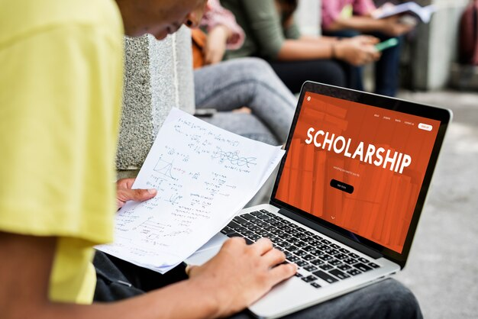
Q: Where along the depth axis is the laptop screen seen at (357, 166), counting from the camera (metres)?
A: About 1.32 m
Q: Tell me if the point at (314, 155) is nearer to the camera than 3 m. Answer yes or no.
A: Yes
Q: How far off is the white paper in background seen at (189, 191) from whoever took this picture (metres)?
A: About 1.39 m
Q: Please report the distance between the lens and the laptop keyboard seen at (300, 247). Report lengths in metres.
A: About 1.29 m
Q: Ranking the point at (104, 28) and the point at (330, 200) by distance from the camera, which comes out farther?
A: The point at (330, 200)
